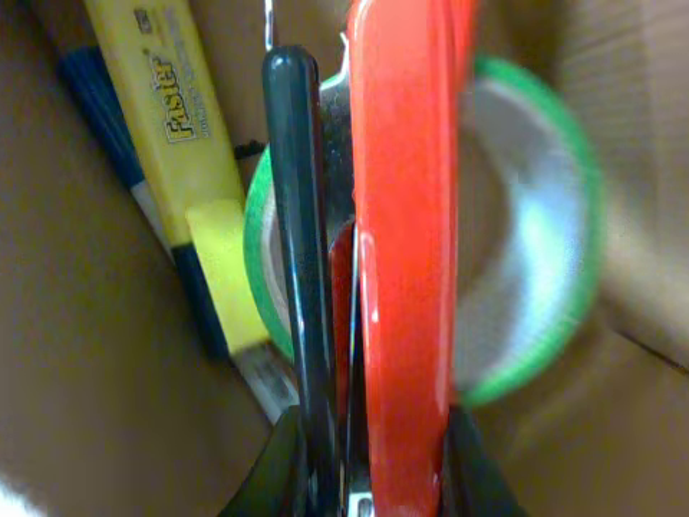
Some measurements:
Which lies at the greater depth: the surface at (666,303) or the surface at (243,453)?
The surface at (666,303).

Find a green tape roll and give the pixel. (Use 'not visible' if it's out of view.)
(567,287)

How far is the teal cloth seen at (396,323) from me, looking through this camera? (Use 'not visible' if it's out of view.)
not visible

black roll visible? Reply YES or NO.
NO.

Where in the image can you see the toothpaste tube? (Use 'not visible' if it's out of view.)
not visible

